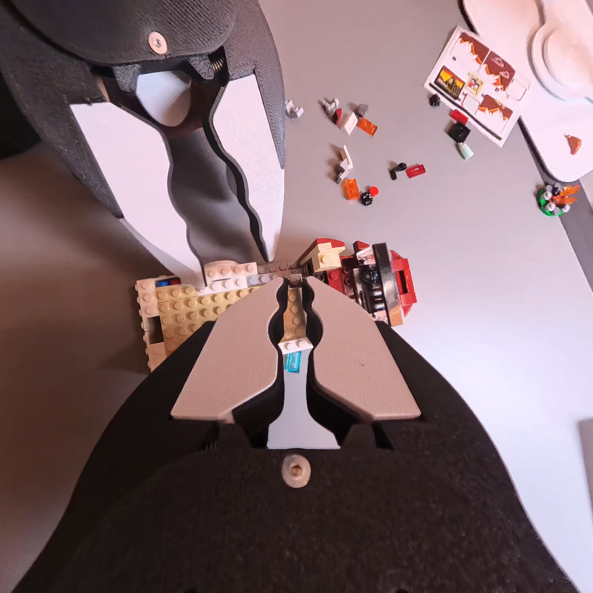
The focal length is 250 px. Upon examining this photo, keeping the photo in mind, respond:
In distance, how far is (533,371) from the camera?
23.3 centimetres

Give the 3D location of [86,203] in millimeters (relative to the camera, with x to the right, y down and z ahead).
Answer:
(-143, -63, 169)

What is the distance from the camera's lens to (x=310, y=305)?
10.4 centimetres

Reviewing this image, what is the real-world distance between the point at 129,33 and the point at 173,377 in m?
0.117

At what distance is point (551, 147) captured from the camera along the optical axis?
25.4 centimetres

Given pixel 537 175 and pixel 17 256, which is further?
pixel 537 175

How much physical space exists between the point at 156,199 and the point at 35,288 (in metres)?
0.119

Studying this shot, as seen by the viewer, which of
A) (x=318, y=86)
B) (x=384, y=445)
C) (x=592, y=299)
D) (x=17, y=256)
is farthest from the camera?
(x=592, y=299)

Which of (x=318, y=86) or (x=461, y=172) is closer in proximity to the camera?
(x=318, y=86)

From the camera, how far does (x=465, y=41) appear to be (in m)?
0.243

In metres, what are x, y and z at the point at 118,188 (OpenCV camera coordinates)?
(-0.075, -0.046, 0.105)

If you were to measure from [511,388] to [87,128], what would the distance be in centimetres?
33.9

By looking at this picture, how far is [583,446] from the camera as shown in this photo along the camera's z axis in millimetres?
238

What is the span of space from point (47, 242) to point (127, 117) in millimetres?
122

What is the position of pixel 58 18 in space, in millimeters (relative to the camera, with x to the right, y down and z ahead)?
(-74, -86, 77)

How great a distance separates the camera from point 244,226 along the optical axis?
0.189 meters

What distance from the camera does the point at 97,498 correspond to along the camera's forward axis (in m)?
0.049

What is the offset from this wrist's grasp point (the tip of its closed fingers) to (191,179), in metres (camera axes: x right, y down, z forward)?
(-0.077, -0.078, 0.040)

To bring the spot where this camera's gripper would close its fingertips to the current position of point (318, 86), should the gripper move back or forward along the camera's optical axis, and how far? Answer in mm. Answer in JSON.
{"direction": "forward", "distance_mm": 67}

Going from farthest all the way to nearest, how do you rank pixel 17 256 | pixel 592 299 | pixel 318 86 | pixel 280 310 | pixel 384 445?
pixel 592 299 > pixel 318 86 > pixel 17 256 > pixel 280 310 > pixel 384 445

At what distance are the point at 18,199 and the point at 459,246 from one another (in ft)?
1.101

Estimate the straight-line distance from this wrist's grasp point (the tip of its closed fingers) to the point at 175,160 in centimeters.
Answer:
13.3

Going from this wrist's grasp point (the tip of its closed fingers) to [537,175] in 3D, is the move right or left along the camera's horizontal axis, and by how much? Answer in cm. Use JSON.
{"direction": "right", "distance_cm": 24.5}

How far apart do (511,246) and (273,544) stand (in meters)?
0.303

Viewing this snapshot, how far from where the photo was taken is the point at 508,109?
0.809 feet

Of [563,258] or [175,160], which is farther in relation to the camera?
[563,258]

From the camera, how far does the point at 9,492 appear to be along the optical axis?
0.148 metres
